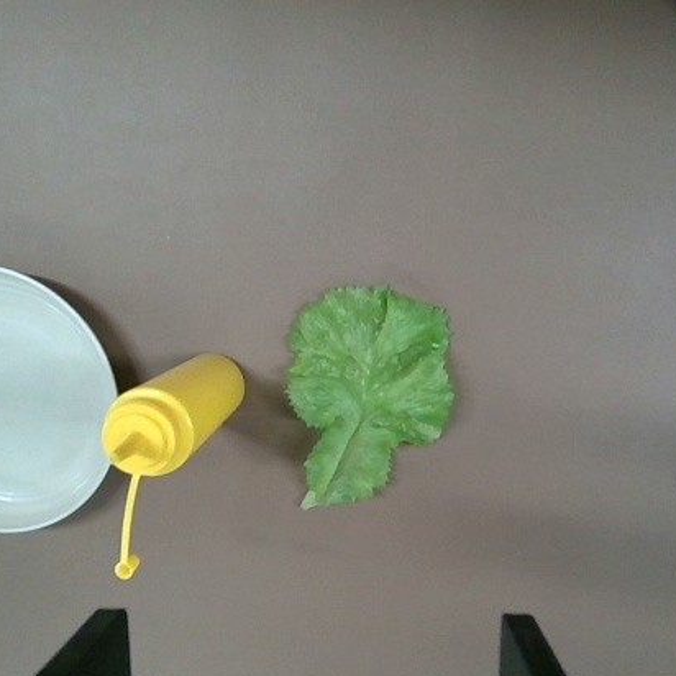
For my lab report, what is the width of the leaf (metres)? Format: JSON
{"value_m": 0.108}

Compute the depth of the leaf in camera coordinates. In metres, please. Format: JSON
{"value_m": 0.438}

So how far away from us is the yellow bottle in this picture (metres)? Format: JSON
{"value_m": 0.317}

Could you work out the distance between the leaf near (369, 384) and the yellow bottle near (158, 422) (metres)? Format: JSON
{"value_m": 0.163}

